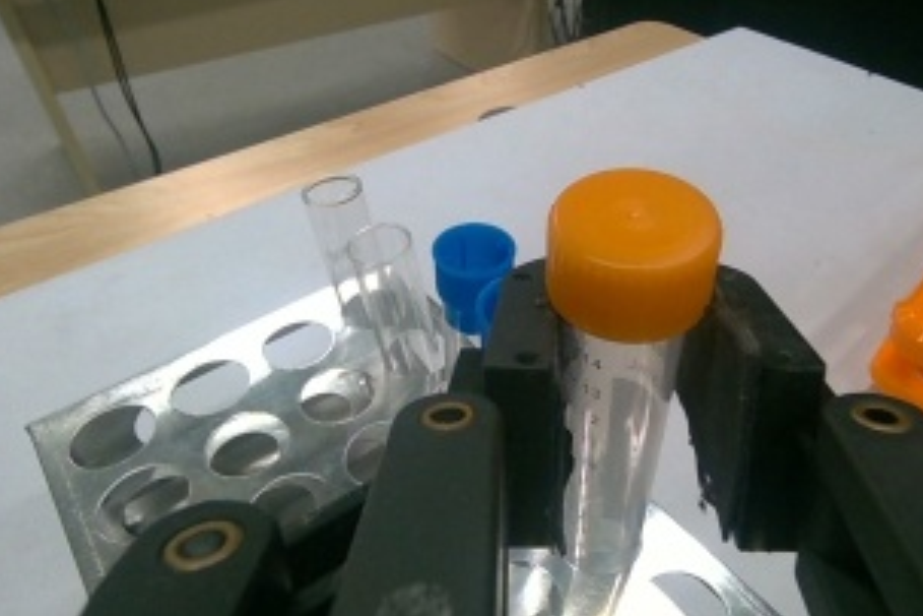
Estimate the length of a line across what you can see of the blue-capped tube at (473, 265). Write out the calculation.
Actual span ≈ 2.2 cm
Edge pixels: (473, 224), (473, 333)
Span in pixels = 333 − 224 = 109 px
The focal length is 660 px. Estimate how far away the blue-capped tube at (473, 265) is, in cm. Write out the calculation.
Depth = focal length × actual span ÷ span in pixels = 660 × 2.2 ÷ 109 = 13.3 cm
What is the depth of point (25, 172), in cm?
165.2
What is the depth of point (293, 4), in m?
1.414
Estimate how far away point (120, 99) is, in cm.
135.9
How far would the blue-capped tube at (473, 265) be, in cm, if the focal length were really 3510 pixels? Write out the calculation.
Depth = focal length × actual span ÷ span in pixels = 3510 × 2.2 ÷ 109 = 70.8 cm
